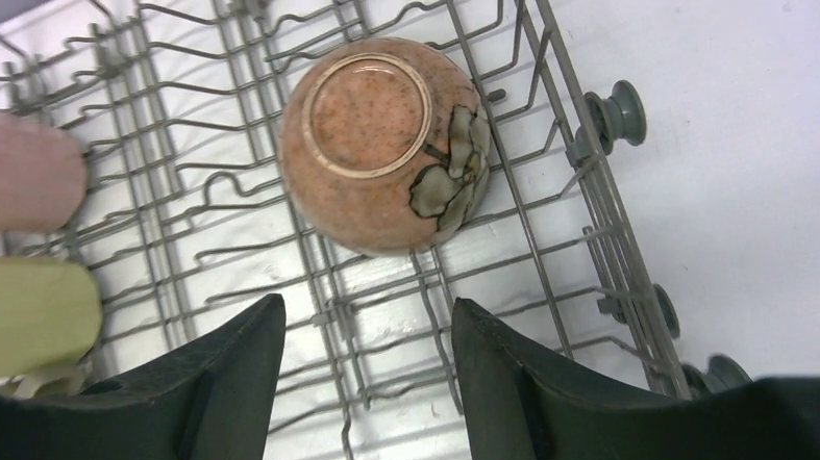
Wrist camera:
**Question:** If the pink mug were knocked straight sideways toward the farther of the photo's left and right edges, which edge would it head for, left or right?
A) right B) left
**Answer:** A)

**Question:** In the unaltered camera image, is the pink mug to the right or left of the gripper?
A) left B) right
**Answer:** A)

